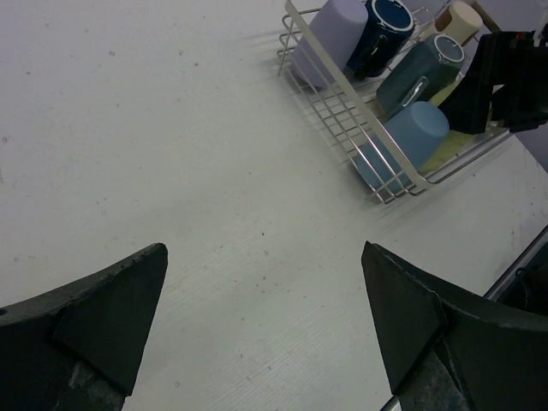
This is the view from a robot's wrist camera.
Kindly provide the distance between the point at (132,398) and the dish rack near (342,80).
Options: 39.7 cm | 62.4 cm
39.7 cm
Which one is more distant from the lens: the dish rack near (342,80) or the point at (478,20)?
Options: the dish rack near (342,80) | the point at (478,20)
the point at (478,20)
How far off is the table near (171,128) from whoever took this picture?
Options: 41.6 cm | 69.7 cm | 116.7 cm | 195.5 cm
41.6 cm
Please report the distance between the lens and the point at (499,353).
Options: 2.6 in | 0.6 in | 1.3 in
2.6 in
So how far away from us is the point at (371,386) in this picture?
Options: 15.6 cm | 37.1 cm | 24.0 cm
37.1 cm
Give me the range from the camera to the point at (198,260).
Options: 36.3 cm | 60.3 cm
36.3 cm
